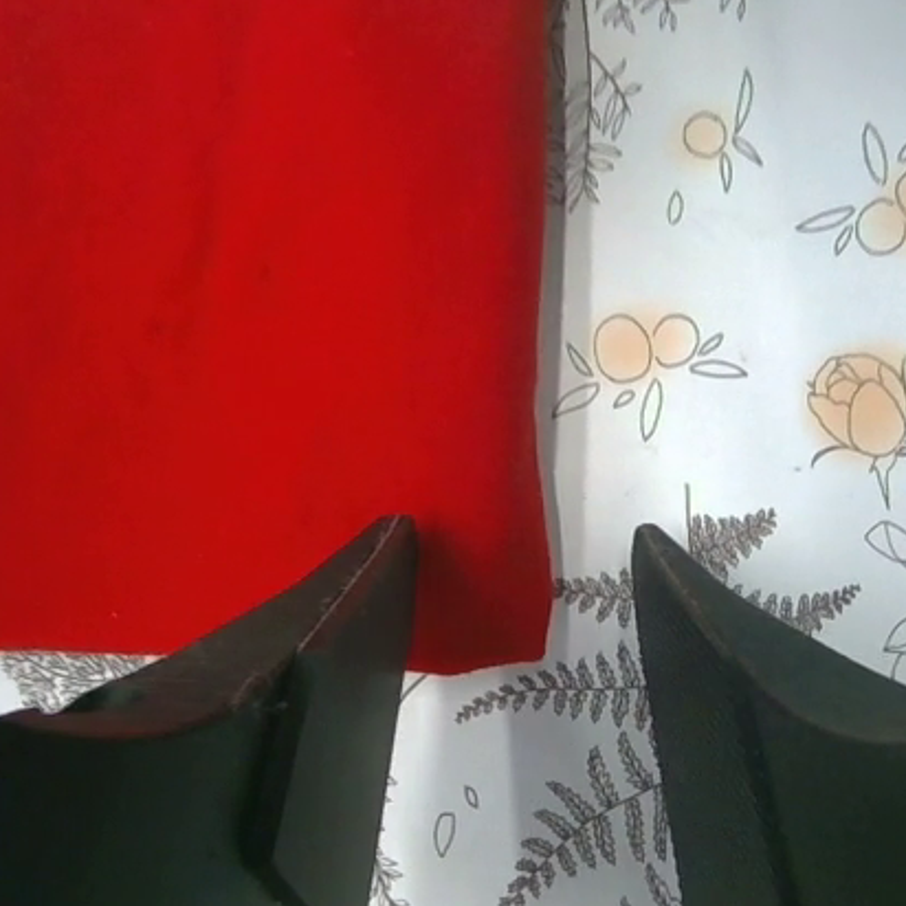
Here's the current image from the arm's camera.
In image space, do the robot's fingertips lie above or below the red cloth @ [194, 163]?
below
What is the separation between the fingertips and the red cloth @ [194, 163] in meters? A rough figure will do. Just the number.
0.10
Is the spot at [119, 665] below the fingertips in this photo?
yes
